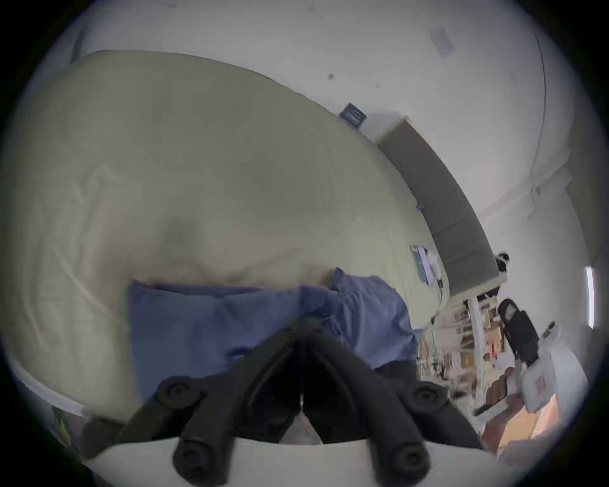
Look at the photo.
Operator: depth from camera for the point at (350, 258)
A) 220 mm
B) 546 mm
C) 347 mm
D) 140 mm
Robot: C) 347 mm
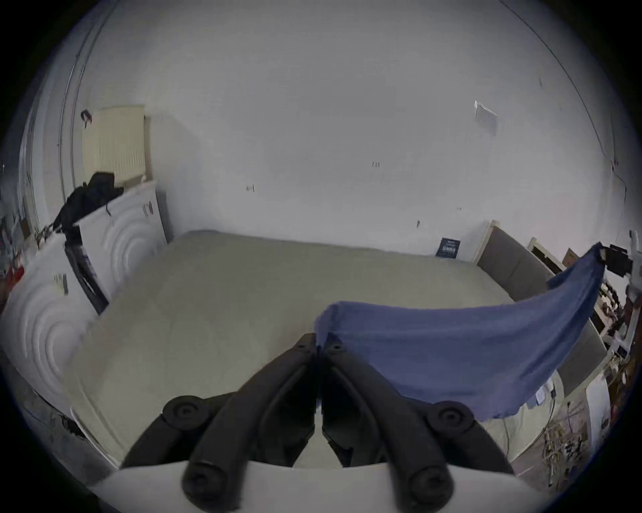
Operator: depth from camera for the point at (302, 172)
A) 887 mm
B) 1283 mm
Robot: A) 887 mm
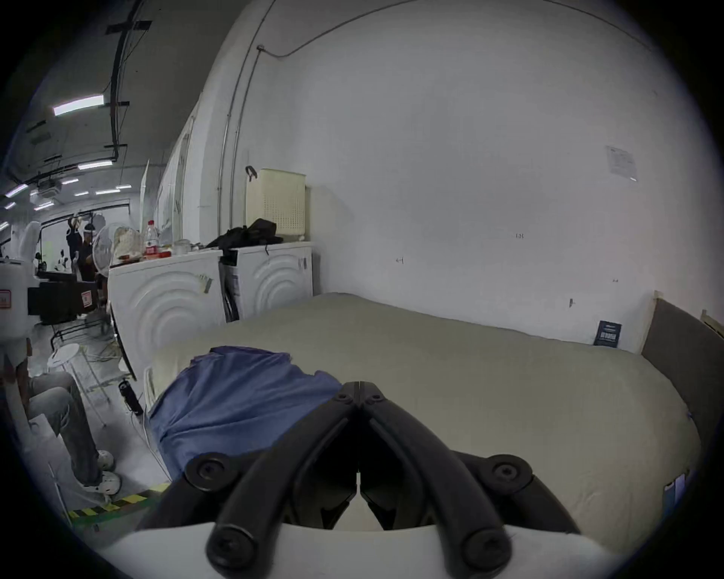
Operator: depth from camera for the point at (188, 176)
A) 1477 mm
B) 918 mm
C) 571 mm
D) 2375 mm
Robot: A) 1477 mm
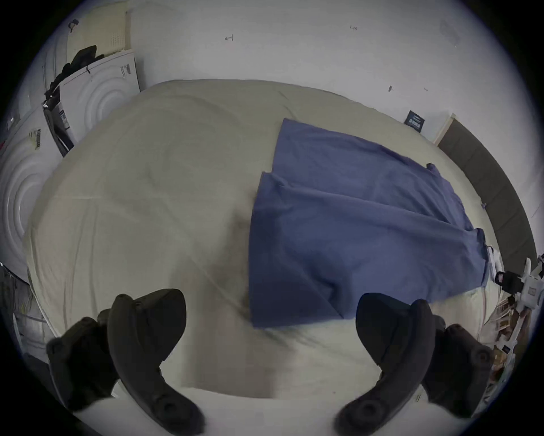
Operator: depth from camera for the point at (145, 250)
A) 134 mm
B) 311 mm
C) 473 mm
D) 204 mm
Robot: A) 134 mm
